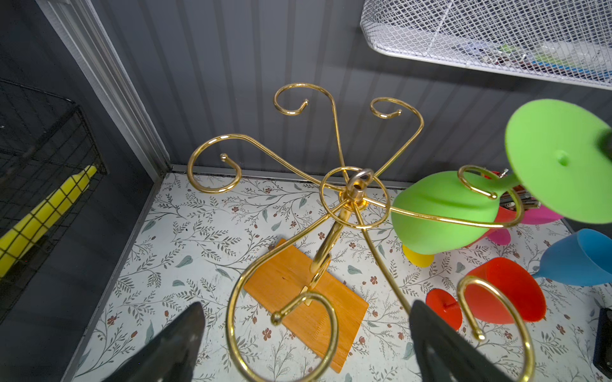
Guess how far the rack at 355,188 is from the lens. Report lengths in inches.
6.6
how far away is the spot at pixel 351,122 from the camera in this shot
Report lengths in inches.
19.6
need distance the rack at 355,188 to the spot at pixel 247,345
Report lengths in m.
0.354
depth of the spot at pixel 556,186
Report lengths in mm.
123
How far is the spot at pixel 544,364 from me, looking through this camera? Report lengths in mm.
409
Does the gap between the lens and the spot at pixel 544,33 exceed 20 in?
no
